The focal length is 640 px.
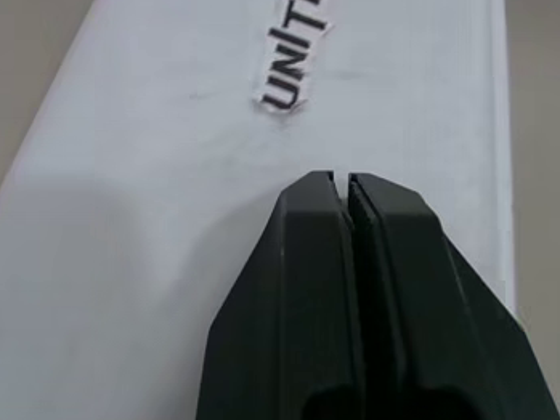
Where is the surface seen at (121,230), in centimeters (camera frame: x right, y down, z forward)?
(-2.5, 0.3, 10.1)

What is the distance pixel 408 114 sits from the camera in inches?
4.37

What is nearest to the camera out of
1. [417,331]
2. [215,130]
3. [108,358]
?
[417,331]

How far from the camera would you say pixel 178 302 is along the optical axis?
0.311 ft

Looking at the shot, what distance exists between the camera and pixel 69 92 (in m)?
0.116

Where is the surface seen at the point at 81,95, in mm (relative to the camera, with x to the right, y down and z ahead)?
(-36, -21, 115)

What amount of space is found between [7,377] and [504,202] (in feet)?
0.263

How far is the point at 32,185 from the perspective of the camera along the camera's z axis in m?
0.105

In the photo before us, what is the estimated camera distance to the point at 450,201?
104 millimetres

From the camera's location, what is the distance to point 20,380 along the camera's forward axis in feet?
0.290

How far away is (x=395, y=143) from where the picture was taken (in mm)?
108

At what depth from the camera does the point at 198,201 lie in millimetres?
104

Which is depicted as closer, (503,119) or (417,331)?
(417,331)

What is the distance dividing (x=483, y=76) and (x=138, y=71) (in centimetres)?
6.5

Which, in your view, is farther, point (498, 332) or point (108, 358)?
point (108, 358)

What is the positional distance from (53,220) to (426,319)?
2.50 inches

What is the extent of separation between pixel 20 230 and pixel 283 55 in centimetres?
5.5

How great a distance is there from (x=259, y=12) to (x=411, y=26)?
30 mm

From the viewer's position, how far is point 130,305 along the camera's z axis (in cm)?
9.4

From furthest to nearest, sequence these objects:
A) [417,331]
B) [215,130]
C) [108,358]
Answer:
[215,130], [108,358], [417,331]

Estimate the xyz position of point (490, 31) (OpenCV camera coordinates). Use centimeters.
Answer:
(4.2, -3.6, 12.3)

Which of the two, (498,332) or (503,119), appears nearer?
(498,332)

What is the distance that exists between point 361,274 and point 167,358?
0.105ft
